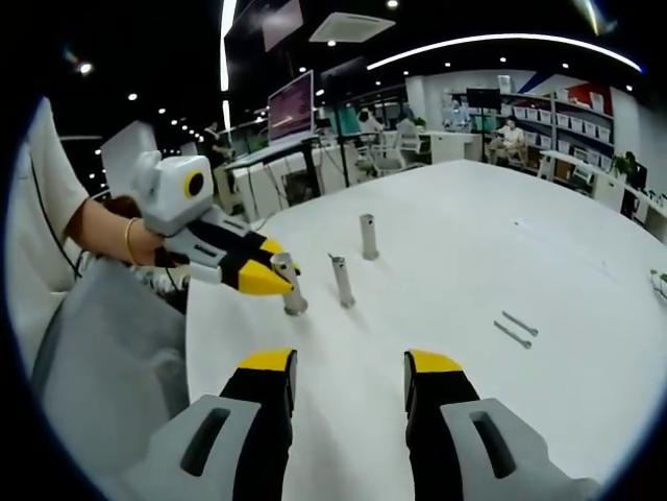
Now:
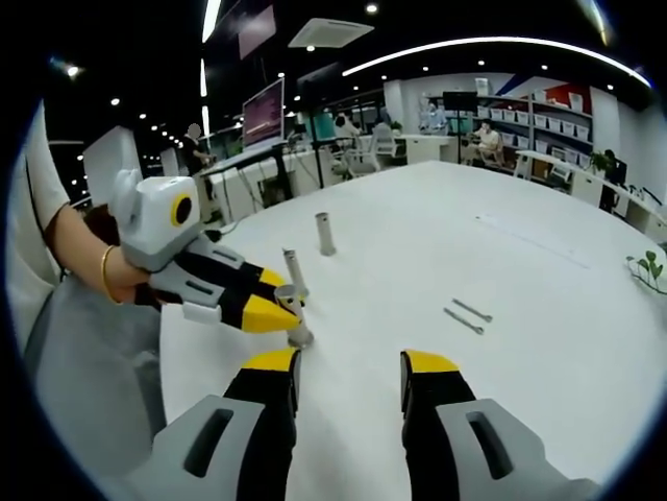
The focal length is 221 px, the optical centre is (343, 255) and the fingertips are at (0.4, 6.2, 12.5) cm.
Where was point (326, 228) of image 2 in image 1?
[371, 231]
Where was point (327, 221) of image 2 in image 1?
[372, 224]
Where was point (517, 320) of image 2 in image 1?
[558, 334]
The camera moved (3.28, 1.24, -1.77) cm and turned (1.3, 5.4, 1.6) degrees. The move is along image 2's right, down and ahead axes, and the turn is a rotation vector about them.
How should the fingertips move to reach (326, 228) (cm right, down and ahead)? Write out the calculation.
Same point in image 1: (371, 231)
Lens distortion: small
Corrected for the turn = (371, 231) rotated by (-1.3, -5.4, -1.6) degrees = (349, 236)
Parallax in x = 349 - 326 = 23 px
Pixels from centre = 349 - 343 = 6 px
Depth = (focal length * move right - pixels from centre * move ahead) / parallax = (221 * 3.28 - 6 * (-1.77)) / 23 = (724.88 - (-10.62)) / 23 = 735.5 / 23 = 32.0 cm
Right of the camera = (x - centre x) * depth / focal length = (326 - 343) * 32.0 / 221 = -2.5 cm
Down from the camera = (y - centre y) * depth / focal length = (228 - 255) * 32.0 / 221 = -3.9 cm
From the fingertips = (right, down, depth) - fingertips = (-2.5, -3.9, 32.0) - (0.4, 6.2, 12.5) = (-2.9, -10.1, 19.5) cm
Would closing now pinch that exact spot? no
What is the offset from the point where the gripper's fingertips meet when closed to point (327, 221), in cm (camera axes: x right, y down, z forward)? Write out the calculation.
Same point in image 1: (372, 224)
Lens distortion: small
Corrected for the turn = (372, 224) rotated by (-1.3, -5.4, -1.6) degrees = (350, 229)
Parallax in x = 350 - 327 = 23 px
Pixels from centre = 350 - 343 = 7 px
Depth = (focal length * move right - pixels from centre * move ahead) / parallax = (221 * 3.28 - 7 * (-1.77)) / 23 = (724.88 - (-12.39)) / 23 = 737.27 / 23 = 32.1 cm
Right of the camera = (x - centre x) * depth / focal length = (327 - 343) * 32.1 / 221 = -2.3 cm
Down from the camera = (y - centre y) * depth / focal length = (221 - 255) * 32.1 / 221 = -4.9 cm
From the fingertips = (right, down, depth) - fingertips = (-2.3, -4.9, 32.1) - (0.4, 6.2, 12.5) = (-2.7, -11.1, 19.6) cm
Would closing now pinch that exact spot? no
